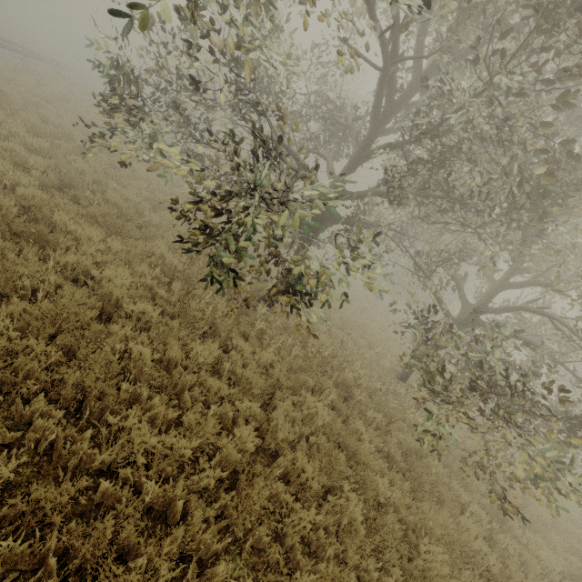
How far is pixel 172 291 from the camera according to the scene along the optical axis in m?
7.05

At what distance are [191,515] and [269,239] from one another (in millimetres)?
3440

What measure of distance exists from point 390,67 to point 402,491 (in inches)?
364

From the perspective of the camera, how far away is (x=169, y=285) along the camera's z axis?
7.43 m

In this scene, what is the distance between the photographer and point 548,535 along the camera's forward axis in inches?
300

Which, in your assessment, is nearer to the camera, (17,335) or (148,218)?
(17,335)

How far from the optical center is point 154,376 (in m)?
4.32

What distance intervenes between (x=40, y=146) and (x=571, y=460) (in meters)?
15.7

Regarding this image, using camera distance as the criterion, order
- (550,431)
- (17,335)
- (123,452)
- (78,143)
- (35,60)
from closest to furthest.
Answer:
(123,452), (17,335), (550,431), (78,143), (35,60)

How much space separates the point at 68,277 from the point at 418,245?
22848mm

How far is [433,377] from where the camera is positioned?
6066 millimetres

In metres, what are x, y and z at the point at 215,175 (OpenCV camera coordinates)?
(-1.31, -1.98, 5.00)

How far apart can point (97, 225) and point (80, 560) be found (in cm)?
703

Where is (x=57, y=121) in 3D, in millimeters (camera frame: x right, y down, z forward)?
(-10151, -7381, 12664)

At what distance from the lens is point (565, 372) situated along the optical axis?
1692 centimetres

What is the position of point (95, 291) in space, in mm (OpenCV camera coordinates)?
(-3624, 8, 5406)

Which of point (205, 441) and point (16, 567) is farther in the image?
point (205, 441)

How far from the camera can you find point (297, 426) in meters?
5.60

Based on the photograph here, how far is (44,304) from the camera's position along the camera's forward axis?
13.3 ft

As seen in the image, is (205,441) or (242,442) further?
(242,442)

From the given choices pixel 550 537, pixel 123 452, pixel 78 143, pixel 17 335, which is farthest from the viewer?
pixel 78 143

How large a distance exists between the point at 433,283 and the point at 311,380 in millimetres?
5252
